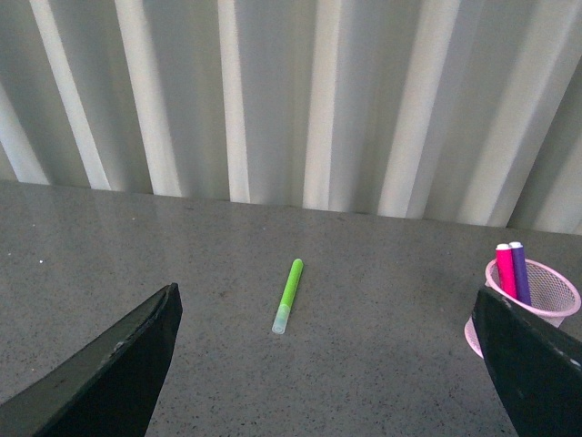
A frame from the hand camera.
Would the purple pen remain out ahead of the end effector after it moves 50 centimeters forward?
Options: No | Yes
-> No
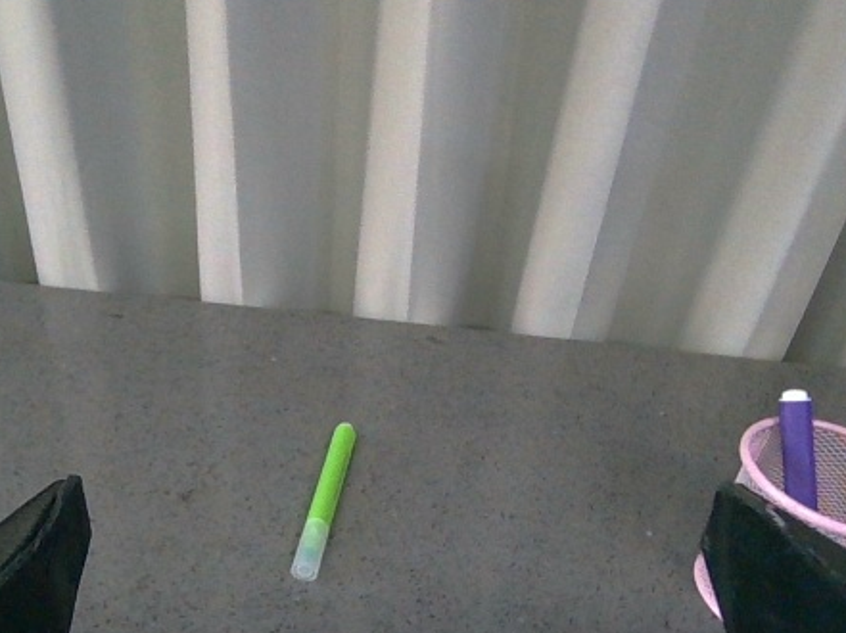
Would the purple pen remain out ahead of the end effector after it moves 40 centimeters forward?
Options: Yes | No
-> No
